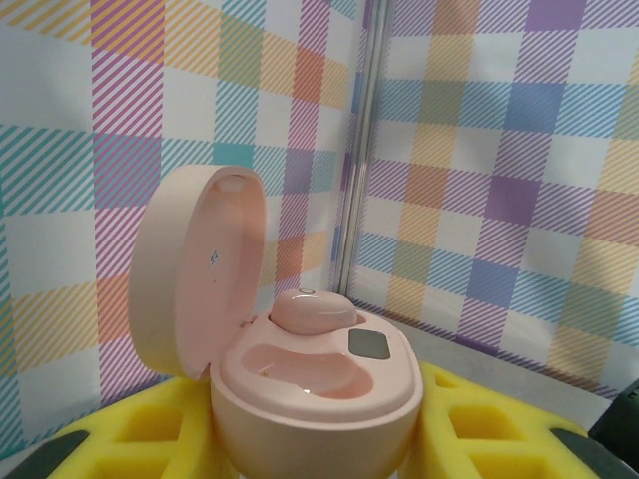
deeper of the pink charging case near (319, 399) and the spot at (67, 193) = spot at (67, 193)
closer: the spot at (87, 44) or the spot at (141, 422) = spot at (141, 422)
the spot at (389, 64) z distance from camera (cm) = 86.8
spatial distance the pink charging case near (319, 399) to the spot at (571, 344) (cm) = 86.3
